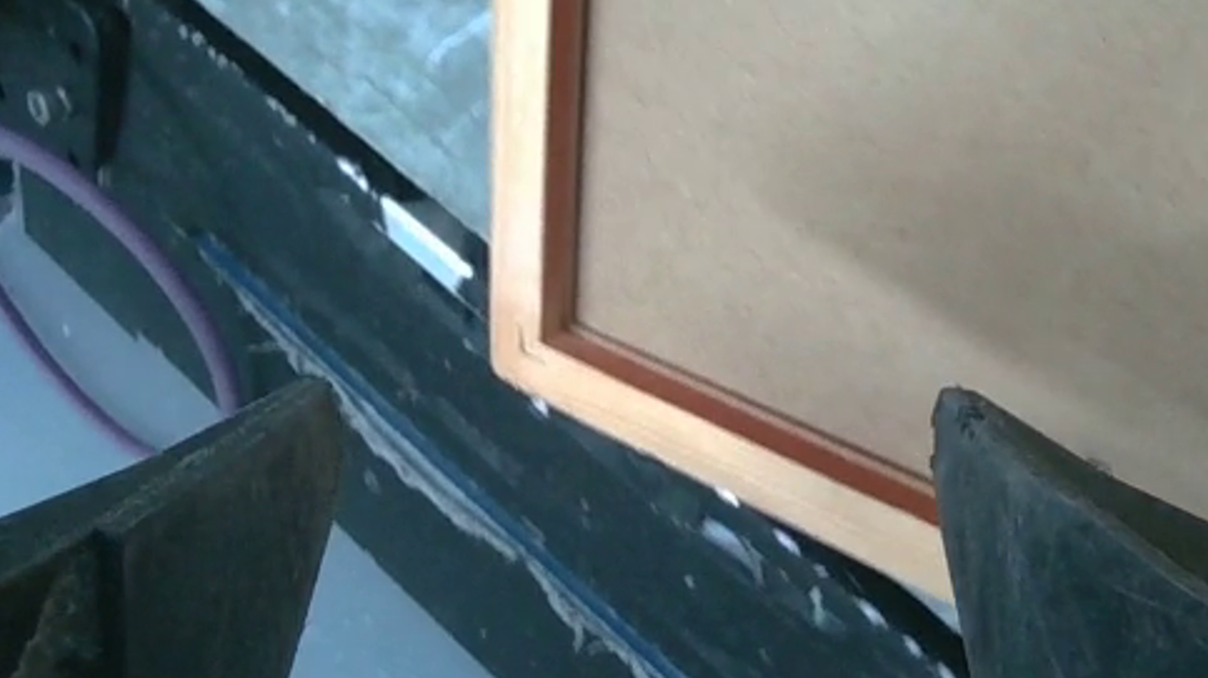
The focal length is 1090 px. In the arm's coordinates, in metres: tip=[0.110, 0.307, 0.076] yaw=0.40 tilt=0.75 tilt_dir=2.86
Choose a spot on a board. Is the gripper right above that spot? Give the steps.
Board: at (1109, 41)
Where the gripper would land: (829, 275)
Error right in the picture ≈ 0.041 m
Error up in the picture ≈ 0.045 m
Picture right, in the arm's axes = (cos(yaw), sin(yaw)) = (cos(0.40), sin(0.40)) = (0.921, 0.389)
Picture up, in the arm's axes = (-sin(yaw), cos(yaw)) = (-0.389, 0.921)
Move = error right × picture right + error up × picture up = 0.041 × (0.921, 0.389) + 0.045 × (-0.389, 0.921) = (0.020, 0.057) m
Target = tip + move = (0.110, 0.307) + (0.020, 0.057) = (0.130, 0.364) m
Length of the move = √(0.020² + 0.057²) = 0.060 m
Lined up (within 0.02 m)? 0.060 ≥ 0.02, so no
